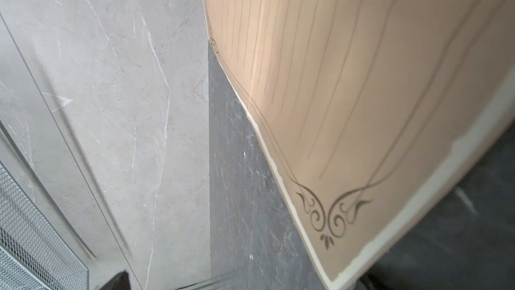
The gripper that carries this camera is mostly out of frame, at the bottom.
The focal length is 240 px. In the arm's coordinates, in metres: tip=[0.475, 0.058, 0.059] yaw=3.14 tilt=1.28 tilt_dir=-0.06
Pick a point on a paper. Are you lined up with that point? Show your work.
Paper: at (372, 40)
Where the gripper would land if it went straight down: (336, 255)
Error right in the image ≈ -0.002 m
Error up in the image ≈ 0.084 m
Image right, in the arm's axes = (cos(yaw), sin(yaw)) = (cos(3.14), sin(3.14)) = (-1.000, 0.002)
Image up, in the arm's axes = (-sin(yaw), cos(yaw)) = (-0.002, -1.000)
Move = error right * image right + error up * image up = -0.002 * (-1.000, 0.002) + 0.084 * (-0.002, -1.000) = (0.002, -0.084) m
Goal = tip + move = (0.475, 0.058) + (0.002, -0.084) = (0.477, -0.026) m
Distance to move = sqrt(0.002^2 + (-0.084)^2) = 0.084 m
Lined up (within 0.02 m)? 0.084 >= 0.02, so no
